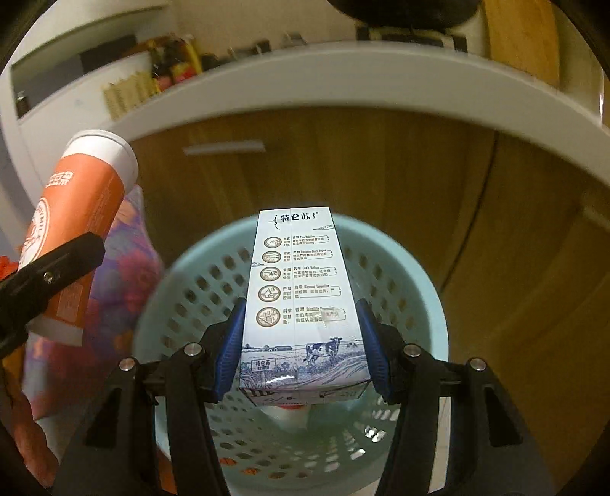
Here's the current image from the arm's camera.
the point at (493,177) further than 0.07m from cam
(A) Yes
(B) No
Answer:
(A)
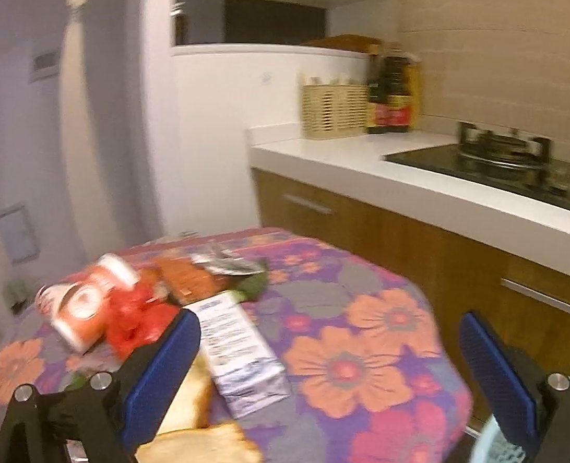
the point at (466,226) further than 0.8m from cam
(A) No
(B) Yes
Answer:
(A)
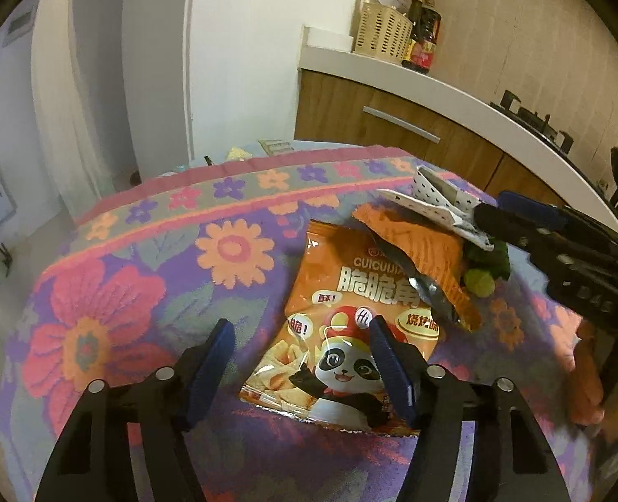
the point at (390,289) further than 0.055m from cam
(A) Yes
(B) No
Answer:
(A)
